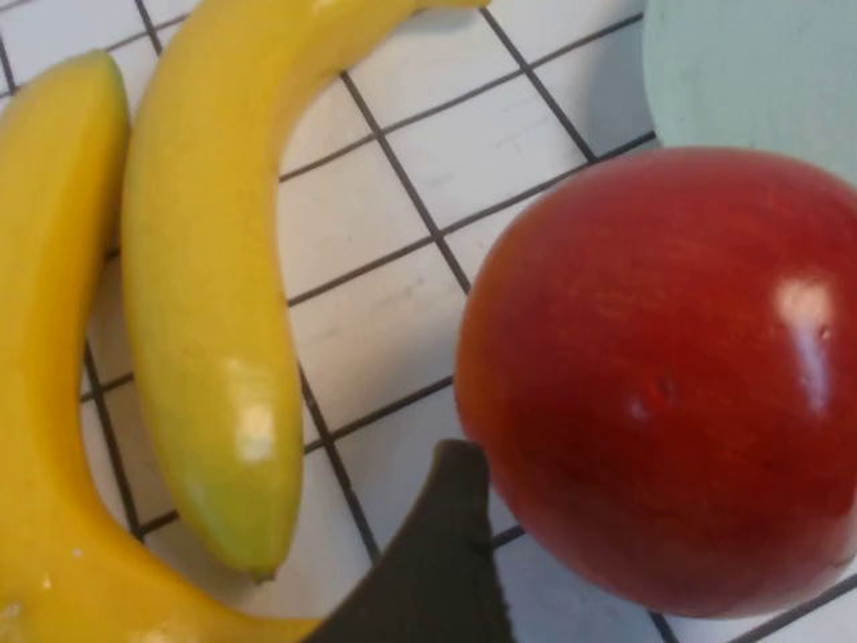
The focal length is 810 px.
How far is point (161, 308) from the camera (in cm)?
16.6
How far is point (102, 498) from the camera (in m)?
0.188
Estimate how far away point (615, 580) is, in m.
0.120
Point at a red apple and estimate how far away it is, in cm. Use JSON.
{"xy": [670, 375], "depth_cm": 10.4}
